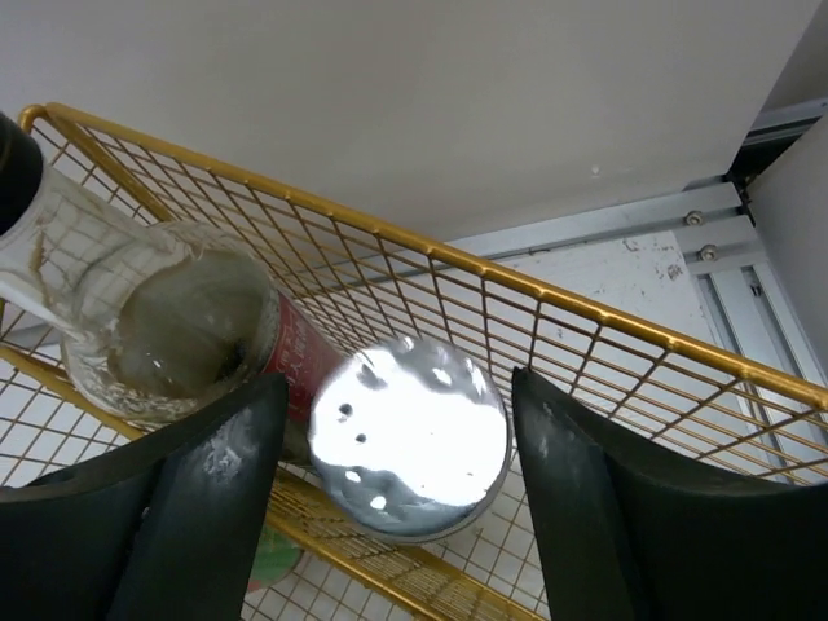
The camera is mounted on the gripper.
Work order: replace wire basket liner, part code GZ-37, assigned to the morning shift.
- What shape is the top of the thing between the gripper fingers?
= Round, like a disc
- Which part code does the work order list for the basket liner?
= The part code listed is GZ-37.
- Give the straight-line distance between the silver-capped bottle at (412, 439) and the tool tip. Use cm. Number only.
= 1.7
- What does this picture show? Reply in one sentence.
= A close-up view shows dark gripper fingers around a silver-topped object at a gold wire basket, with clear plastic packaging and a black-ended item to the left.
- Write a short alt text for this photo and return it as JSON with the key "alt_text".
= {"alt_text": "Two dark gripper fingers on either side of a shiny round-topped object at a gold wire basket"}
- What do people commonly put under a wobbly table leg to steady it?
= A folded piece of paper or card
